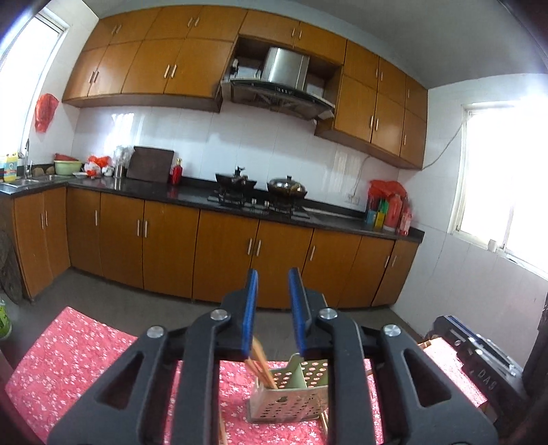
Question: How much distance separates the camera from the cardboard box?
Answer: I don't see any cardboard box in this image.

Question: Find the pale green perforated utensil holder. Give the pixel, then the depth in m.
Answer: 291,394, 0.20 meters

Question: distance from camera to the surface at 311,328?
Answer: The surface at 311,328 appears at a camera distance of 0.07 meters.

